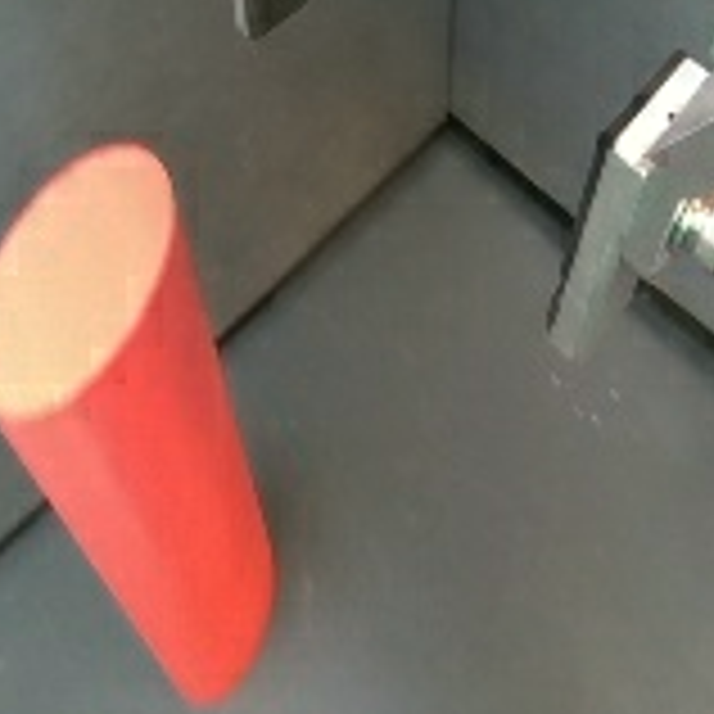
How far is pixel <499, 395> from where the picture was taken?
0.300 m.
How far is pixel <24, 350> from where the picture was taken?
0.135 m.
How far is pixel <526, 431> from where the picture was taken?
0.292 m.
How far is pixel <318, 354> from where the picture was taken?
0.313 m.
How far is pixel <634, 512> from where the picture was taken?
0.275 m.
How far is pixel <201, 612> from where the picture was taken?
0.212 m.
